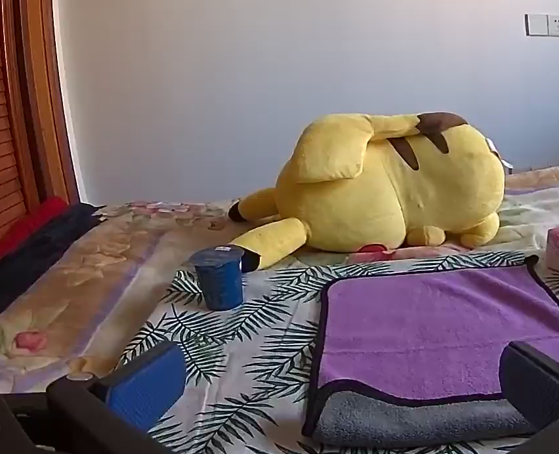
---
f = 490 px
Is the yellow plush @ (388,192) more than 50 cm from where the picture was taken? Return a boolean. True
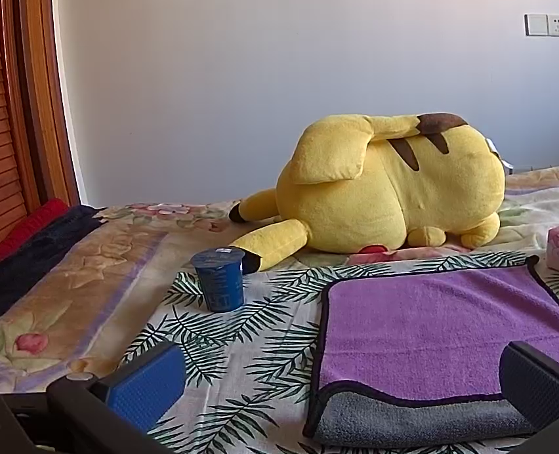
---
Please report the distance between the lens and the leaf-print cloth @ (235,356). About 50.4 cm
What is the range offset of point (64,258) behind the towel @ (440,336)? About 31.1 cm
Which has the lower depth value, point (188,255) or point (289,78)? Point (188,255)
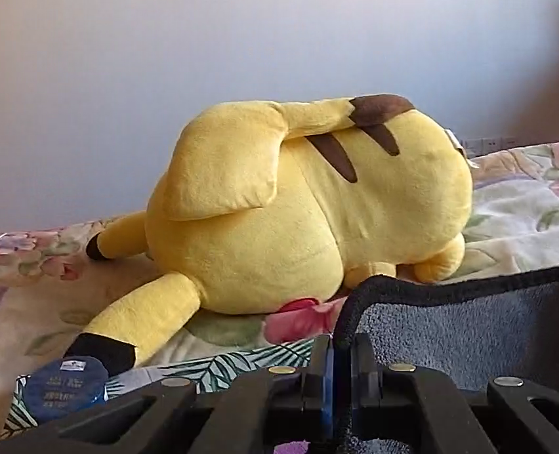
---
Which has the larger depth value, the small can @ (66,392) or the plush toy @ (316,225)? The plush toy
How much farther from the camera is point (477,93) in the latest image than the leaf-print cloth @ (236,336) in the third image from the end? 101.3 cm
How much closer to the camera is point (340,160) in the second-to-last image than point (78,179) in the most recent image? 77.2 cm
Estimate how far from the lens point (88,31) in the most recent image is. About 133.9 cm
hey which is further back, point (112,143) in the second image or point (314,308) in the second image Point (112,143) in the second image
